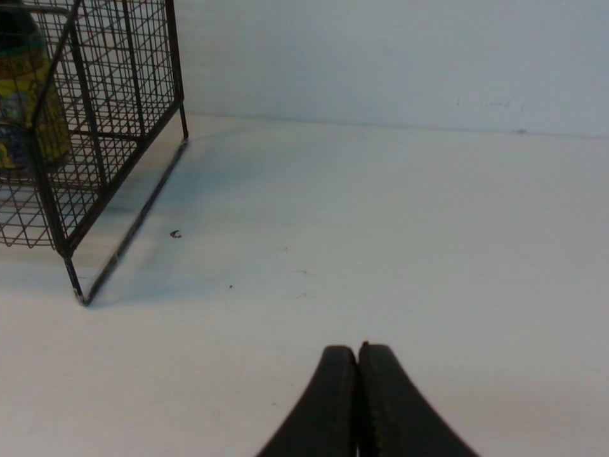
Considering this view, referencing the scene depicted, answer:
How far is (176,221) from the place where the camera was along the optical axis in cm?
43.5

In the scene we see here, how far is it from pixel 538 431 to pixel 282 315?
15.6 cm

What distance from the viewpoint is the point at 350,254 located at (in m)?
0.405

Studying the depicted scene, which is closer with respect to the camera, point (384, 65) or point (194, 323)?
point (194, 323)

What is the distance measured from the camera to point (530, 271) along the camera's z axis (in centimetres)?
39.2

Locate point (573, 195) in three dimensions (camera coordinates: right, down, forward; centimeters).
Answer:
(23.0, -2.8, 48.1)

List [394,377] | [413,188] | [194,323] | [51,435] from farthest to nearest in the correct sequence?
[413,188] > [194,323] > [51,435] > [394,377]

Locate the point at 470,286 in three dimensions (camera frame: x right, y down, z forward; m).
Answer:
(0.111, 0.039, 0.378)

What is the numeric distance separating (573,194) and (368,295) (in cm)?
23.2

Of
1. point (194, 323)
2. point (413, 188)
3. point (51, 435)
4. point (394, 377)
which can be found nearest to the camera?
point (394, 377)

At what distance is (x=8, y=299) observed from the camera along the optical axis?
0.358 meters

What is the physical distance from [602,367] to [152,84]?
419 millimetres

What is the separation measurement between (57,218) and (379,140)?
329 millimetres

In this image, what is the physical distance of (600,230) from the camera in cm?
43.7

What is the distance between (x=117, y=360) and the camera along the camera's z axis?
31.9cm

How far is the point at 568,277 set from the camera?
0.388m

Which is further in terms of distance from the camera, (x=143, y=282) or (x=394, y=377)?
(x=143, y=282)

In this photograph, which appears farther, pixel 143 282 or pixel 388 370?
pixel 143 282

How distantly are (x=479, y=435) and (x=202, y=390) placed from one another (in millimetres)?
142

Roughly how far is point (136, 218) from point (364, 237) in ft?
0.557

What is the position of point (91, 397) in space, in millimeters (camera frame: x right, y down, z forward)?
(-107, 85, 298)

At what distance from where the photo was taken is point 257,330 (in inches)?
13.38

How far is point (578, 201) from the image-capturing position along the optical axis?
474 mm
